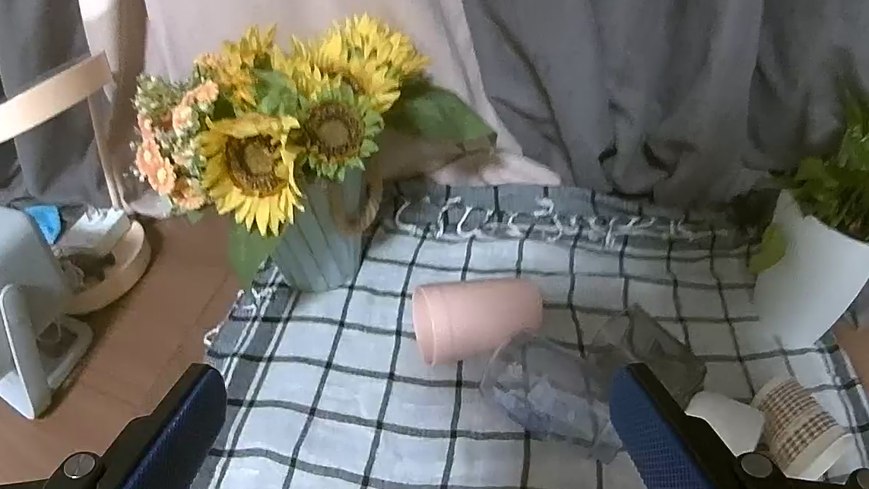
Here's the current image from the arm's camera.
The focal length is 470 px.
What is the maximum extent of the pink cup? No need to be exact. 12cm
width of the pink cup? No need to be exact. 6cm
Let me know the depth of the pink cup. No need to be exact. 38cm
